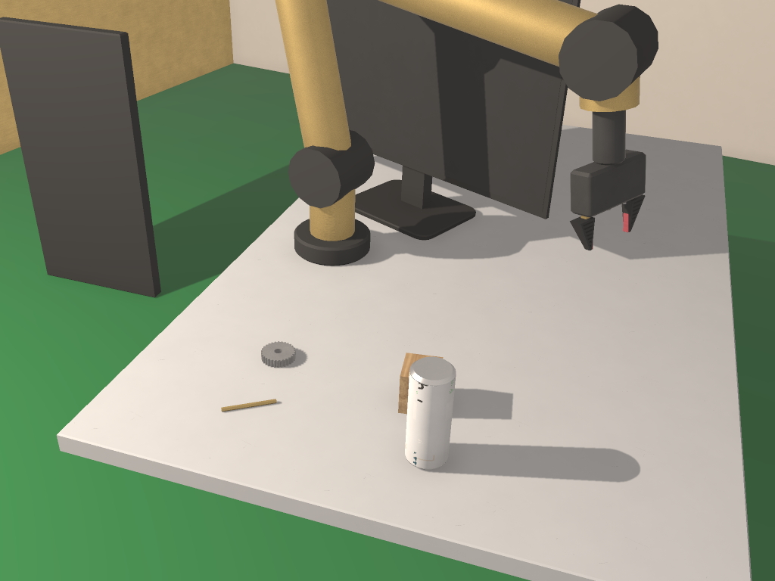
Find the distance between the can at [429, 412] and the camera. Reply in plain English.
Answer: Roughly 3.1ft.
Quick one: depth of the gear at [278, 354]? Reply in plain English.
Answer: About 3.8ft.
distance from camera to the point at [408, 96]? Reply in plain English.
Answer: Close to 4.9ft.
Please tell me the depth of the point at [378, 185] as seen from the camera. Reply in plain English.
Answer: Close to 5.5ft.
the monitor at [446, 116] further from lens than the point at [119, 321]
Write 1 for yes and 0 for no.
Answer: 0
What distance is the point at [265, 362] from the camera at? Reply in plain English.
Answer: 3.8ft or so.
